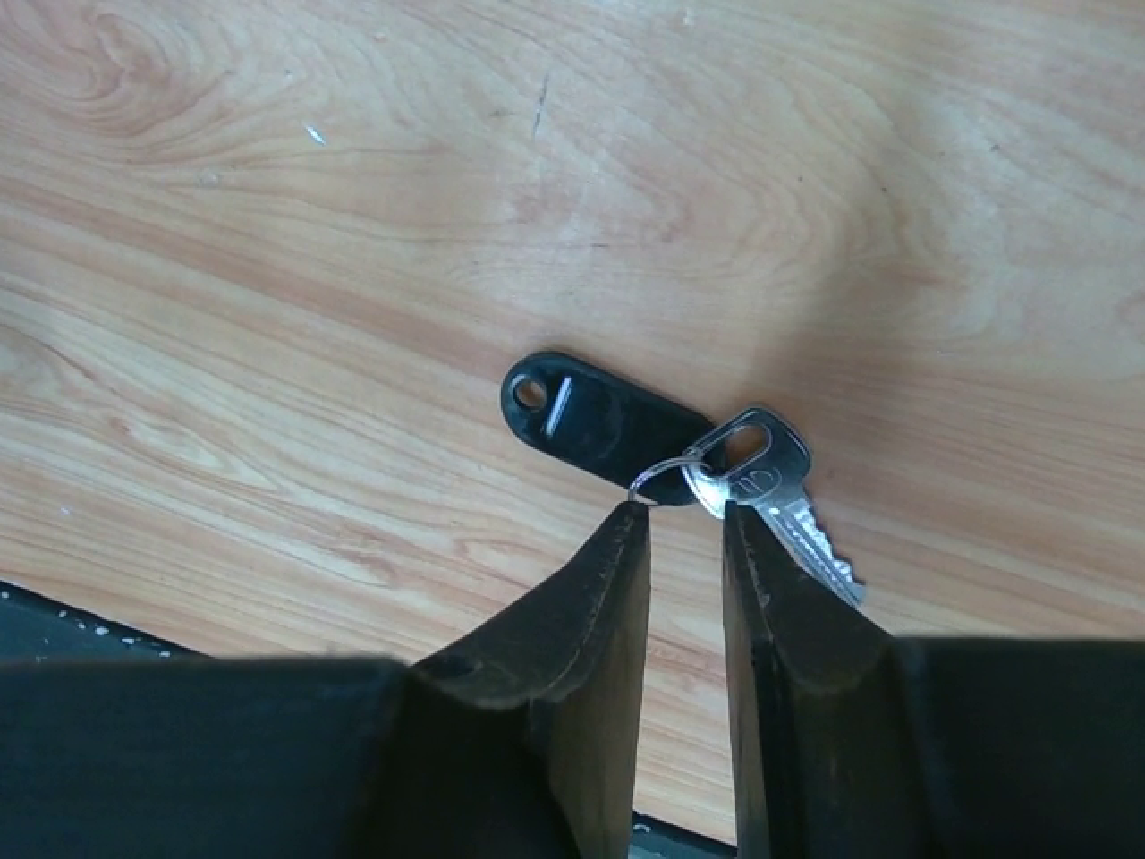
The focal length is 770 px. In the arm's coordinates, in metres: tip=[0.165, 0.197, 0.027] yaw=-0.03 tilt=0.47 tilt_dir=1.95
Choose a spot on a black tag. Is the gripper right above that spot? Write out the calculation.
Black tag: pixel (591, 416)
Where the gripper would land: (671, 483)
Error right in the picture ≈ -0.016 m
Error up in the picture ≈ 0.015 m
Picture right, in the arm's axes = (cos(yaw), sin(yaw)) = (cos(-0.03), sin(-0.03)) = (1.000, -0.030)
Picture up, in the arm's axes = (-sin(yaw), cos(yaw)) = (0.030, 1.000)
Move = error right × picture right + error up × picture up = -0.016 × (1.000, -0.030) + 0.015 × (0.030, 1.000) = (-0.016, 0.015) m
Goal = tip + move = (0.165, 0.197) + (-0.016, 0.015) = (0.149, 0.212) m
Distance to move = √((-0.016)² + 0.015²) = 0.022 m
Lined up (within 0.02 m)? 0.022 ≥ 0.02, so no
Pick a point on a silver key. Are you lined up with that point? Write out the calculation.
Silver key: pixel (779, 493)
Where the gripper would land: (671, 483)
Error right in the picture ≈ 0.022 m
Error up in the picture ≈ 0.000 m
Picture right, in the arm's axes = (cos(yaw), sin(yaw)) = (cos(-0.03), sin(-0.03)) = (1.000, -0.030)
Picture up, in the arm's axes = (-sin(yaw), cos(yaw)) = (0.030, 1.000)
Move = error right × picture right + error up × picture up = 0.022 × (1.000, -0.030) + 0.000 × (0.030, 1.000) = (0.022, -0.001) m
Goal = tip + move = (0.165, 0.197) + (0.022, -0.001) = (0.187, 0.196) m
Distance to move = √(0.022² + (-0.001)²) = 0.022 m
Lined up (within 0.02 m)? 0.022 ≥ 0.02, so no
